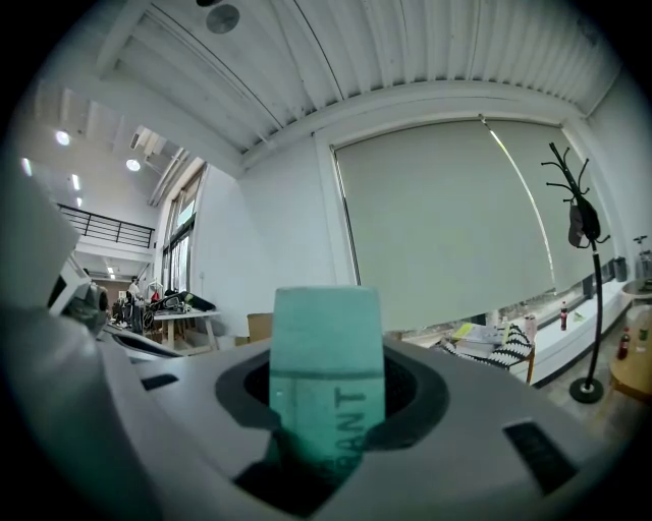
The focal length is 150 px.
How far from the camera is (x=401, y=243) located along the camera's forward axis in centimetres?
111.7

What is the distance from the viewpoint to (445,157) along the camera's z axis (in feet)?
3.34

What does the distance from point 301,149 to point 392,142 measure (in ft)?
3.03

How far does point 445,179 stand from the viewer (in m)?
1.01

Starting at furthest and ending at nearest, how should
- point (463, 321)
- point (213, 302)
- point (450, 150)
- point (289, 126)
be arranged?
point (213, 302)
point (289, 126)
point (450, 150)
point (463, 321)

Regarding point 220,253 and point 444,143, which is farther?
point 220,253

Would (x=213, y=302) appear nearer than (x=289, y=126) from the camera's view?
No

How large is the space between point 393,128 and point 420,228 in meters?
1.09

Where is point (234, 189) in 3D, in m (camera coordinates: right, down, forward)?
(-1.247, -0.952, 1.721)

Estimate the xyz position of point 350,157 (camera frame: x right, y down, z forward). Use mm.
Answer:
(209, -1051, 1355)

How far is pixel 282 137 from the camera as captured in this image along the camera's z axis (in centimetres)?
135.4

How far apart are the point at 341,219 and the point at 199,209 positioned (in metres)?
2.63

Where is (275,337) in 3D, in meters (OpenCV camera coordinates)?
(-0.026, 0.035, 0.066)

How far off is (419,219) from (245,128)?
2.06m

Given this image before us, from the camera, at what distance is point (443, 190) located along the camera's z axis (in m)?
1.02

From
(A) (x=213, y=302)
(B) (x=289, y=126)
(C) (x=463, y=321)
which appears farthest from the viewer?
(A) (x=213, y=302)

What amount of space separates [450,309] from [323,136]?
6.234 feet

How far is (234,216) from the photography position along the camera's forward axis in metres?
1.63

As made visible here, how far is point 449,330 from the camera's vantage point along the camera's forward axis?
0.92 m

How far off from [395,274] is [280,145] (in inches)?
69.36

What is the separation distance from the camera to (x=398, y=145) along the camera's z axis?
118.5 centimetres

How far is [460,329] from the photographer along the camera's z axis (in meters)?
0.65

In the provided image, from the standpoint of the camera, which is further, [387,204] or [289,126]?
[289,126]
